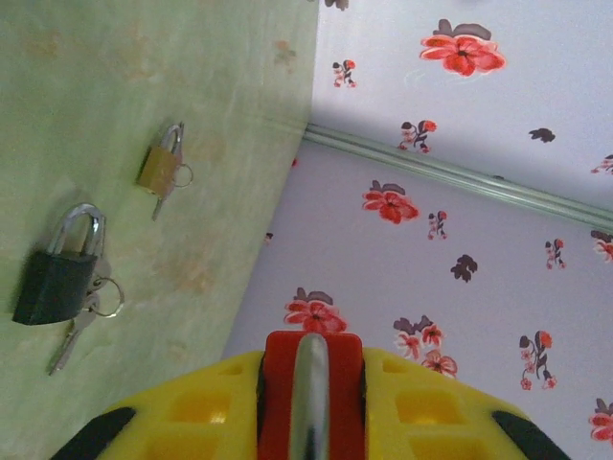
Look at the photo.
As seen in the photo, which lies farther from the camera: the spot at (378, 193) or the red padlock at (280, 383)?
The spot at (378, 193).
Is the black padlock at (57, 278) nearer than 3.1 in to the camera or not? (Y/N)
N.
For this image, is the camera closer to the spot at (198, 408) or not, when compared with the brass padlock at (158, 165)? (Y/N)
Y.
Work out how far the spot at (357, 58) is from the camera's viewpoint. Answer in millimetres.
601 mm.
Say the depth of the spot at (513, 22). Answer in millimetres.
471 mm.
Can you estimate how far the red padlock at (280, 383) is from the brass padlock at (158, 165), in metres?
0.164 m.
